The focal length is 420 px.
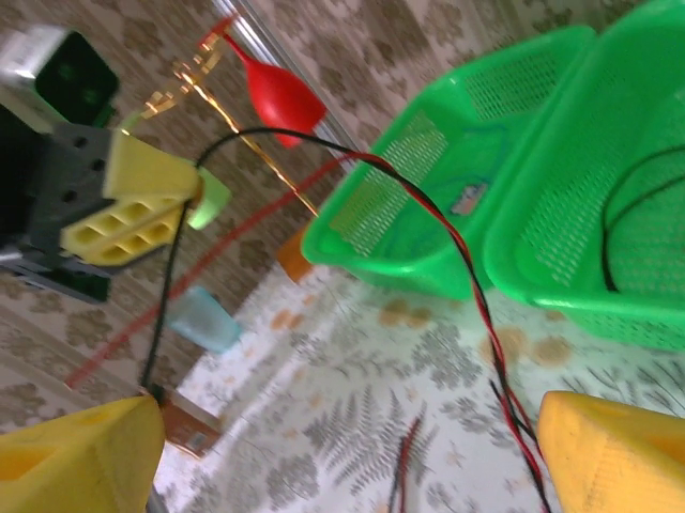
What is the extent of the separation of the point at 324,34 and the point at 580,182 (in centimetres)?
56.3

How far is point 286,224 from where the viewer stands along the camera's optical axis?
0.89 m

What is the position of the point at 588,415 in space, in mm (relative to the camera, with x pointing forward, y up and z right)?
(77, -30, 45)

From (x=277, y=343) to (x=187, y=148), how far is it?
41.3 cm

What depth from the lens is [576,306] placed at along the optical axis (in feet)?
0.77

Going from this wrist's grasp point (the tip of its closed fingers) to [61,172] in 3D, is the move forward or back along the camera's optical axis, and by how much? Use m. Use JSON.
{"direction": "forward", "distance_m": 0.082}

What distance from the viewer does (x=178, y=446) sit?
19.54 inches

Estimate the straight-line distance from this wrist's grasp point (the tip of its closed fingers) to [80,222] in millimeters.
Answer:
145

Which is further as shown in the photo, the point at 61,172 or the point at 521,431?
the point at 521,431

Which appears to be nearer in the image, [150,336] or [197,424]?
[197,424]

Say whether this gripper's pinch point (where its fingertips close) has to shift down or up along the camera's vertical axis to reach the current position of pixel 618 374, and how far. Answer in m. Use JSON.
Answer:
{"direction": "down", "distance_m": 0.047}

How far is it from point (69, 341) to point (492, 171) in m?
0.69

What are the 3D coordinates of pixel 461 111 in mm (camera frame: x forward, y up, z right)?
(637, 222, 178)

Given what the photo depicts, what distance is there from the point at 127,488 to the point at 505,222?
30.1 centimetres

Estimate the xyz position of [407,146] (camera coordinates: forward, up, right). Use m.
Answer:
(0.615, 0.161, 0.091)

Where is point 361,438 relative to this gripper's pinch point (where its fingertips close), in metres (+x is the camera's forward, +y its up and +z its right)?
(0.294, -0.134, 0.013)

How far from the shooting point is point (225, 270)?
2.663 feet

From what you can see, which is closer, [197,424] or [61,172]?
[61,172]

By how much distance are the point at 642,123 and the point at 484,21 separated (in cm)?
27.0

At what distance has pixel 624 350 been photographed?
29.6 cm

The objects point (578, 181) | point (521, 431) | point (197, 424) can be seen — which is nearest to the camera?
point (521, 431)

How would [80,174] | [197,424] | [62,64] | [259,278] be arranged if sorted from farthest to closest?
[259,278] → [197,424] → [62,64] → [80,174]

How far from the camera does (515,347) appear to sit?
0.35 metres

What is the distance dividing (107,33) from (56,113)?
598mm

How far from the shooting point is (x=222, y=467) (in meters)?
0.48

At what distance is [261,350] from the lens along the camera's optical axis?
605 millimetres

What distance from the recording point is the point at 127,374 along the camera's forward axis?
714mm
